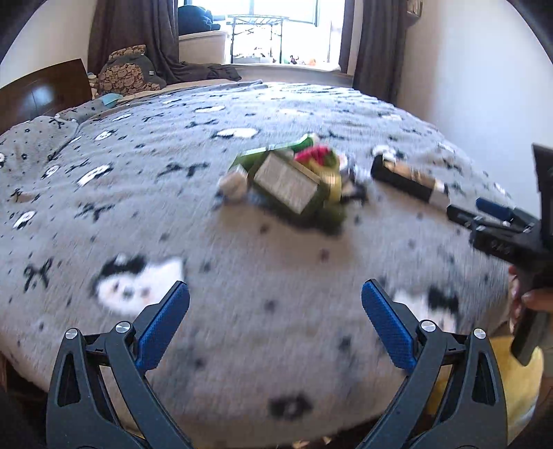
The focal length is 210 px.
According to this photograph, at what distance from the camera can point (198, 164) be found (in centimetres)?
30.4

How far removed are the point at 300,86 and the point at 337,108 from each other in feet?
2.05

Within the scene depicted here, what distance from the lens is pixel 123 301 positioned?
0.14 m

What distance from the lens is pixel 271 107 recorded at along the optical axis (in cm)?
55.5

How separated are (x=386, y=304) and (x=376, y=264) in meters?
0.10

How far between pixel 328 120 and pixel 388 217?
369 mm

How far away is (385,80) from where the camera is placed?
1.29 metres

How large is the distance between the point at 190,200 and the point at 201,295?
126 mm

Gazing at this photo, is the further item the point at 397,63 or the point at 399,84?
the point at 399,84

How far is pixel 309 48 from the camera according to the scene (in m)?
1.72

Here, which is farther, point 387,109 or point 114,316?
point 387,109

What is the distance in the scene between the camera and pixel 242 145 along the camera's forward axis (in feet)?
1.17

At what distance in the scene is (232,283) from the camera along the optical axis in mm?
161

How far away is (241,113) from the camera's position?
501mm

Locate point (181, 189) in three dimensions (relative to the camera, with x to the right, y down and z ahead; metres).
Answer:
(-0.123, -0.043, 0.253)

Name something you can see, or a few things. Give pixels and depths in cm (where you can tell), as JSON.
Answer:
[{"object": "bed blanket", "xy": [241, 249], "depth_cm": 18.7}, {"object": "green box", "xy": [290, 182], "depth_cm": 20.0}, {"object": "red-and-green wrapper", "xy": [316, 155], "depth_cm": 23.2}, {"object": "wooden headboard", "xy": [41, 90]}, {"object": "long black box", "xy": [408, 181], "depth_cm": 25.9}]

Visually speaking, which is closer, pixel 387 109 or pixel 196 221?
pixel 196 221

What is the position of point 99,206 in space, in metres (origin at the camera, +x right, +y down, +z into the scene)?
(-0.254, -0.023, 0.225)
